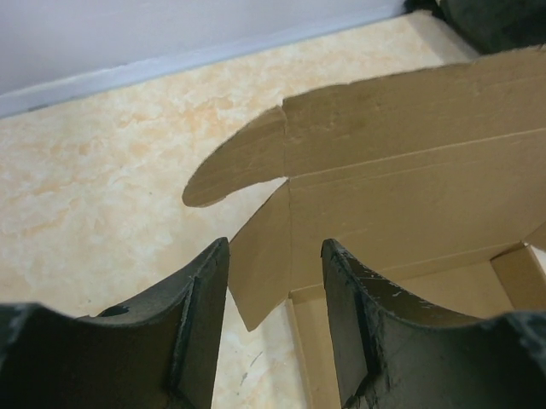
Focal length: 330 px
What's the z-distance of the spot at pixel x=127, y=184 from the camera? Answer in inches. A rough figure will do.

about 17 inches

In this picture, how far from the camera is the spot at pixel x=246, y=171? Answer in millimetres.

about 162 millimetres

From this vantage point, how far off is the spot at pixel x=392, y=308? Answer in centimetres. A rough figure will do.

about 8 centimetres

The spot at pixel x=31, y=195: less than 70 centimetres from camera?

yes

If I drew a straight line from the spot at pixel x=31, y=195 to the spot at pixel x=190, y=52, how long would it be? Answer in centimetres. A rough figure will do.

about 31 centimetres

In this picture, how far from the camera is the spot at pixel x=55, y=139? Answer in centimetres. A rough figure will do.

about 45 centimetres

